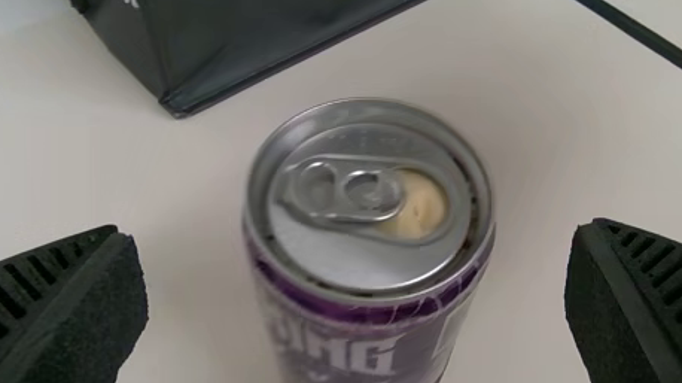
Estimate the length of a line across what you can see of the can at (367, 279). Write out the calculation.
True size ≈ 5.4 cm
Endpoints: (260, 304), (490, 252)
Size in pixels = √((490 - 260)² + (304 - 252)²) = 236 px
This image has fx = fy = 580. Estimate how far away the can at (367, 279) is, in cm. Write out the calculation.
Distance = focal length × true size / size in pixels = 580 × 5.4 / 236 = 13.3 cm
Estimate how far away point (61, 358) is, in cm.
8.7
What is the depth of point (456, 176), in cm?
13.4
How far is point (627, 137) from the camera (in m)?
0.35
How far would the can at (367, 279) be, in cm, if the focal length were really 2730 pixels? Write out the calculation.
Distance = focal length × true size / size in pixels = 2730 × 5.4 / 236 = 62.5 cm
